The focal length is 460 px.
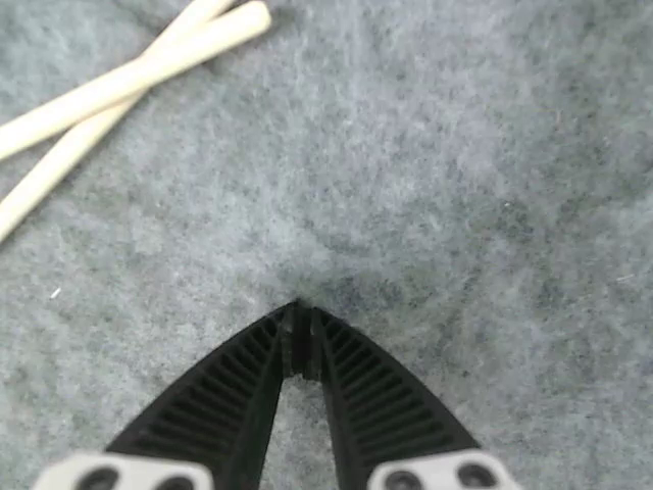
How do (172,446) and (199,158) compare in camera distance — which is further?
(199,158)

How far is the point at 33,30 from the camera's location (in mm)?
100

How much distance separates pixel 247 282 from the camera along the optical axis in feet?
0.381

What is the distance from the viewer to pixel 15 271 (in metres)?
0.112

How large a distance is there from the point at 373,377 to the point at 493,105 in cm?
7.0

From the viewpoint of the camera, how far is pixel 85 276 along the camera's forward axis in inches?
4.47

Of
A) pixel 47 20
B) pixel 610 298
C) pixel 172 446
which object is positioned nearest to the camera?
pixel 172 446

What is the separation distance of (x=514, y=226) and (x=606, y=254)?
0.026m

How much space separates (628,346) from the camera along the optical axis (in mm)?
126

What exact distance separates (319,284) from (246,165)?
34 mm

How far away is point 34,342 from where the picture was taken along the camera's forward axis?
0.116m

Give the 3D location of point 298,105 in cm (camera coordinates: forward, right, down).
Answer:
(10.9, -0.9, -3.3)

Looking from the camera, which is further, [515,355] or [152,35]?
[515,355]

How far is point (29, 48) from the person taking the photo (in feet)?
0.331

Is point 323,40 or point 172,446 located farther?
point 323,40

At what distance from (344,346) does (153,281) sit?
0.165ft

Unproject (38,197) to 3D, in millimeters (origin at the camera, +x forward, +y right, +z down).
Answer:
(105, -68, -11)

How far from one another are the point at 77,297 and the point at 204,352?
1.34 inches

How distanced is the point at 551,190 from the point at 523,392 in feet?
0.180

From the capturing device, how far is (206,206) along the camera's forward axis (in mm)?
111

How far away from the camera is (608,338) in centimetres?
12.5

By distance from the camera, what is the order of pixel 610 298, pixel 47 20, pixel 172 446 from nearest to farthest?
pixel 172 446 → pixel 47 20 → pixel 610 298

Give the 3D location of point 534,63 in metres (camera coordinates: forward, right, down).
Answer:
(0.110, 0.047, -0.043)
